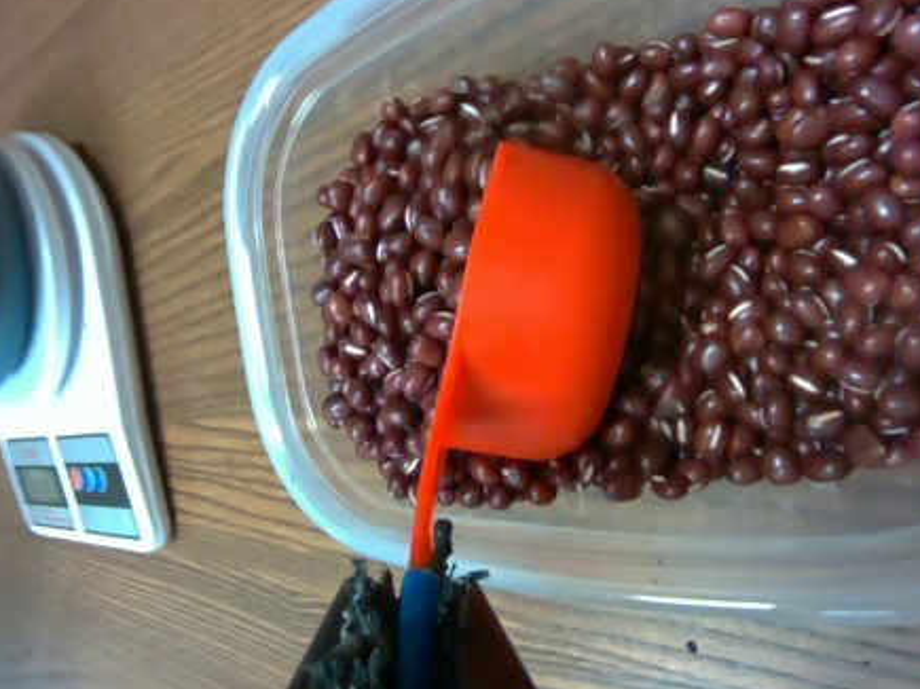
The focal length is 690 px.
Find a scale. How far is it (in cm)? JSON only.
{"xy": [68, 406], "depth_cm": 34.7}
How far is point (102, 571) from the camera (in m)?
0.399
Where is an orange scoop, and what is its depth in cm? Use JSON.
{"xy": [553, 263], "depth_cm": 11.8}
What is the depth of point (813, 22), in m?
0.118
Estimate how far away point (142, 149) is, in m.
0.321
